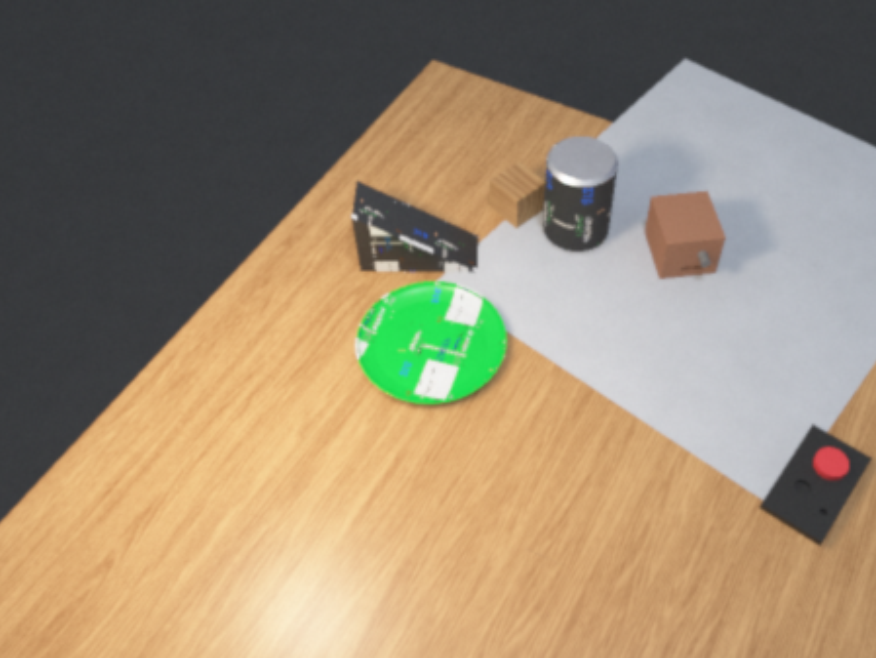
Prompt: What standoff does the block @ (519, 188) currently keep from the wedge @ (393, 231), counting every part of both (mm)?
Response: 38

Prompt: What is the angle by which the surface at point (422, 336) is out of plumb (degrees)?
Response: 90

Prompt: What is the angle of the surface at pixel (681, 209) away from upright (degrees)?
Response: 90

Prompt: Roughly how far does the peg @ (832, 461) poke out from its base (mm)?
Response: 7

